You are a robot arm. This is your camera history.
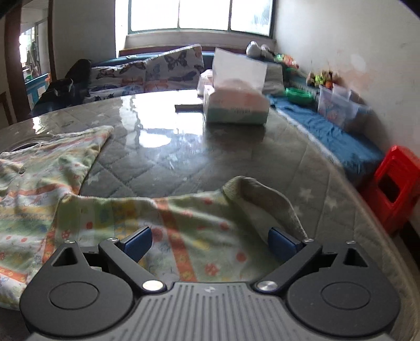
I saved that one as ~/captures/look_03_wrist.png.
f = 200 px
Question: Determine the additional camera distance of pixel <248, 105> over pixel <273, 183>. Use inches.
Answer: 4.0

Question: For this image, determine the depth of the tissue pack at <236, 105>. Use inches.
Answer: 13.1

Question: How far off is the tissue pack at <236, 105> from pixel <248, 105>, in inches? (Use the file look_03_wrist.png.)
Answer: 0.9

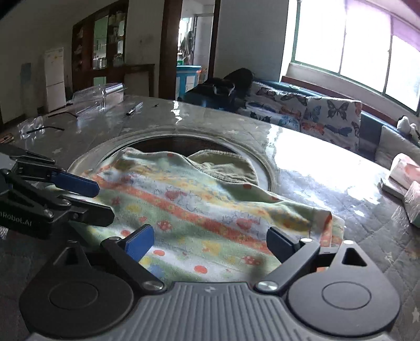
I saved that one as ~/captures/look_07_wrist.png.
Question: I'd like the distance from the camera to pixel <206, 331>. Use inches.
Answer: 1.5

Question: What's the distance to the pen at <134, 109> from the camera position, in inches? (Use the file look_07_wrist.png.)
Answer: 19.6

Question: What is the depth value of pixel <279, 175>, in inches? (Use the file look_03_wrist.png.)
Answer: 9.6

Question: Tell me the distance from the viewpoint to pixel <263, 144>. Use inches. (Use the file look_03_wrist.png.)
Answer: 12.0

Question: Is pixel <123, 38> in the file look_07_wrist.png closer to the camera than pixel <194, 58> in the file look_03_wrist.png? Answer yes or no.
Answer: no

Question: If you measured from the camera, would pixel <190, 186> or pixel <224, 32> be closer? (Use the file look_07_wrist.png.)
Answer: pixel <190, 186>

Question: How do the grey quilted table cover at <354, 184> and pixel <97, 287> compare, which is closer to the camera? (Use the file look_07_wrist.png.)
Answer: pixel <97, 287>

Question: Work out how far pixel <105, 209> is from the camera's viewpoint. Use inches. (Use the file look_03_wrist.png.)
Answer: 6.8

